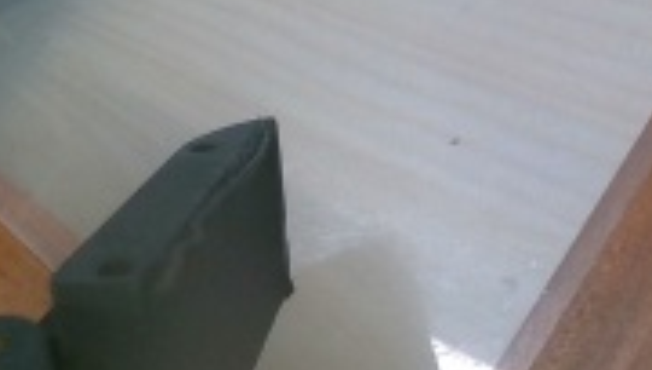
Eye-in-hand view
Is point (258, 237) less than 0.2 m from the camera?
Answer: Yes
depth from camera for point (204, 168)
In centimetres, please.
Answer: Approximately 8.9 cm.
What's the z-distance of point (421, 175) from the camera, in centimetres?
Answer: That's 15.6 cm.
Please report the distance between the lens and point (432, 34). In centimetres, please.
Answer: Looks like 17.2 cm.
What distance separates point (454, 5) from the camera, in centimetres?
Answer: I'd say 17.2 cm.
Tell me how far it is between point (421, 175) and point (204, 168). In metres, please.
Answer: 0.074 m
